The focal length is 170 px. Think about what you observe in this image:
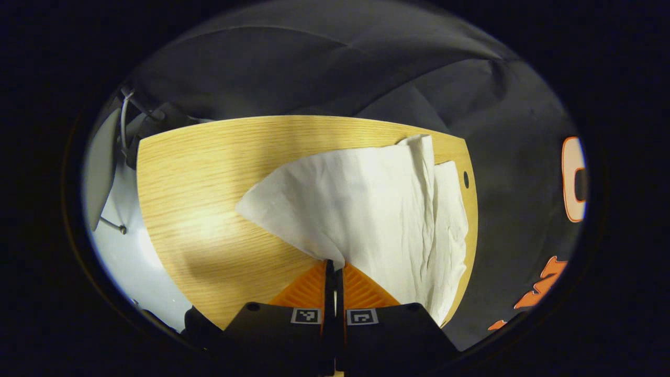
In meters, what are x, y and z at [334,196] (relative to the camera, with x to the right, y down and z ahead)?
(-0.001, 0.006, 0.150)

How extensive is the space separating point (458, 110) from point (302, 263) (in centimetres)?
68.7

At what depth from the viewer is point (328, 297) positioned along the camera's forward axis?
0.266 feet

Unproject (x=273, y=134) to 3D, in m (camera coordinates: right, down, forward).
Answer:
(-0.054, -0.056, 0.133)

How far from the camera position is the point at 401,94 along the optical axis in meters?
0.472

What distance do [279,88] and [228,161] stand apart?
0.468 m

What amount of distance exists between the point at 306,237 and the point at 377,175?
105mm

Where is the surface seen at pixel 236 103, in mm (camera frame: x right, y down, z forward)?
(-343, -348, 437)

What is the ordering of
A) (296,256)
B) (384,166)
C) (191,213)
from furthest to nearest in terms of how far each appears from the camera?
(384,166) → (296,256) → (191,213)

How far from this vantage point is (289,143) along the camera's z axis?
0.457 feet

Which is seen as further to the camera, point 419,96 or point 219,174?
point 419,96

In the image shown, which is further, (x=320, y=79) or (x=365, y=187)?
(x=320, y=79)

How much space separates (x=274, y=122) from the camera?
134mm

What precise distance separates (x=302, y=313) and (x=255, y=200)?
0.306 feet

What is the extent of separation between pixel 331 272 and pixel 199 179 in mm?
133

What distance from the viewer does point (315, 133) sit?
0.501ft

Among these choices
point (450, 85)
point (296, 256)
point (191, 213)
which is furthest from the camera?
point (450, 85)

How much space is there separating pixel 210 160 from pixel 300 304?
0.432ft

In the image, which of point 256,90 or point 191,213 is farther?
point 256,90

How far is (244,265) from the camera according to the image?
108 millimetres

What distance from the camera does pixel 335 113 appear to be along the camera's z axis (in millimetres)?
570

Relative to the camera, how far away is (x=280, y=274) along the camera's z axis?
12.1 cm

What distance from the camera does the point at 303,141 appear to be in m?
0.146
